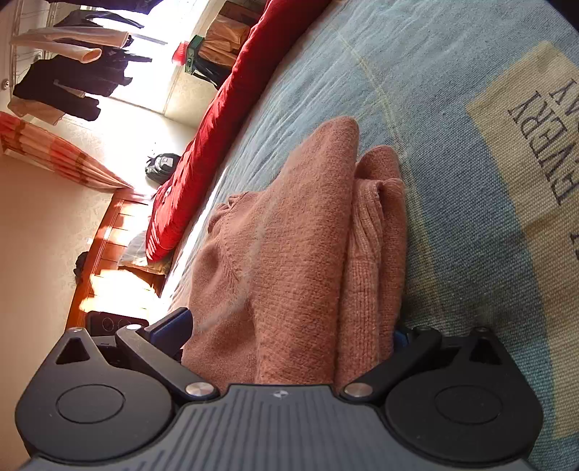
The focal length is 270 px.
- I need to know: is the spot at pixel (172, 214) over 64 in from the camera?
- Nope
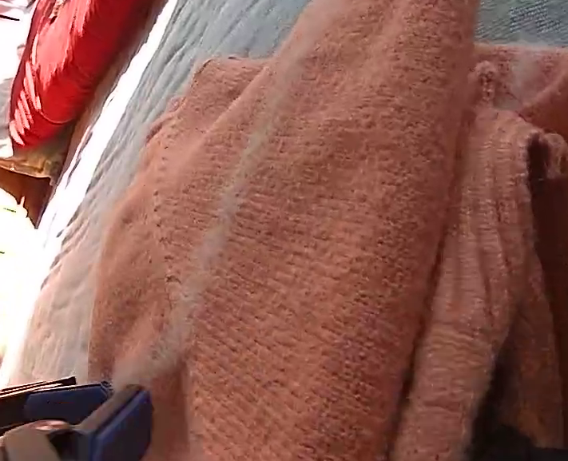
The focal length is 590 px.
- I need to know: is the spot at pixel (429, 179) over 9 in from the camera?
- Nope
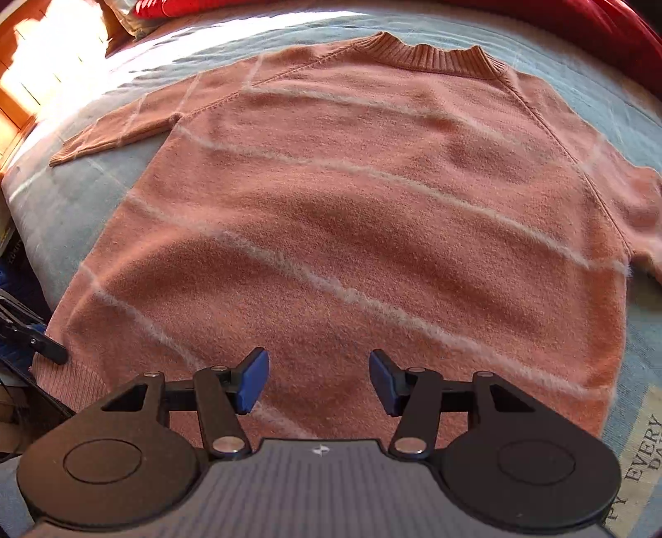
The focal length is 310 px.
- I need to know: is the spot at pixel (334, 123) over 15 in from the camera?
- Nope
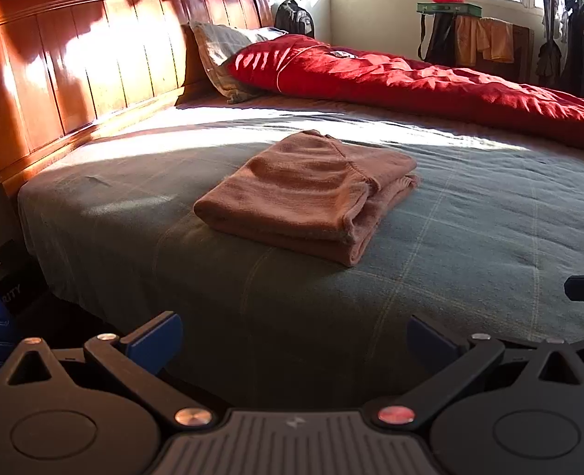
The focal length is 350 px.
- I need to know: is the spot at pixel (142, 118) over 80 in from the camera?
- Nope
